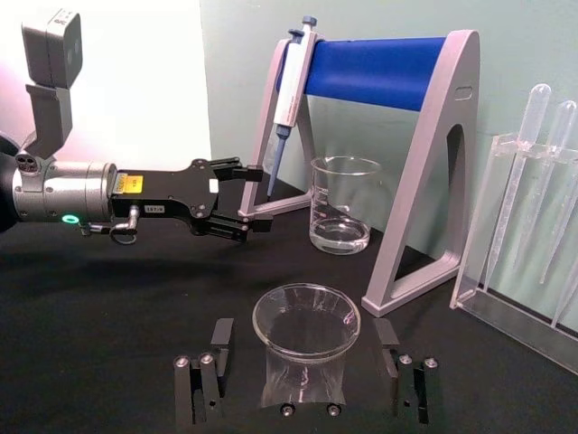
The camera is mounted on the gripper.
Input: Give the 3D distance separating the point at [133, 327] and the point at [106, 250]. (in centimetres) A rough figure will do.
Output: ~18 centimeters
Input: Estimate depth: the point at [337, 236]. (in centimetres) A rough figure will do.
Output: ~48 centimeters
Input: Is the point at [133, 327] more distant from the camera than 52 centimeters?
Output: no
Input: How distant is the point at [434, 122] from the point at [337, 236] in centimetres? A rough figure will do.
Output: ~21 centimeters
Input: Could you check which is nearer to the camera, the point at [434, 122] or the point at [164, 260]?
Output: the point at [434, 122]
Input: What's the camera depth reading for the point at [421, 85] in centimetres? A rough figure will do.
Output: ~33 centimeters
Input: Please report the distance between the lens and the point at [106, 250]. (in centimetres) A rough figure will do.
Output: ~48 centimeters
